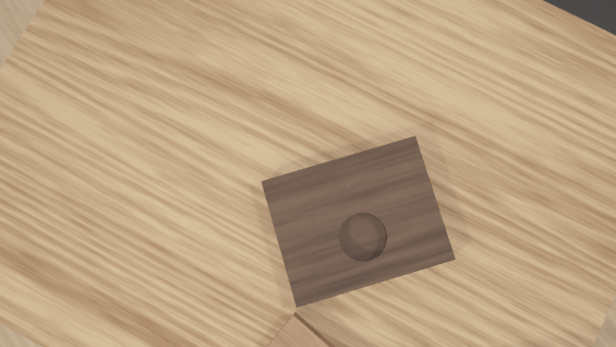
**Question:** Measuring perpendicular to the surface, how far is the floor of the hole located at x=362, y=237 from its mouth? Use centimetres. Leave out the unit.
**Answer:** 0.8

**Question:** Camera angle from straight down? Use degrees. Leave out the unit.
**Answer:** 9

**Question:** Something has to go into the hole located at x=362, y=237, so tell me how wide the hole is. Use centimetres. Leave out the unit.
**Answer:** 3.1

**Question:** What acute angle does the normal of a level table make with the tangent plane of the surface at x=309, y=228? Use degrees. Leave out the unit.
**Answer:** 90

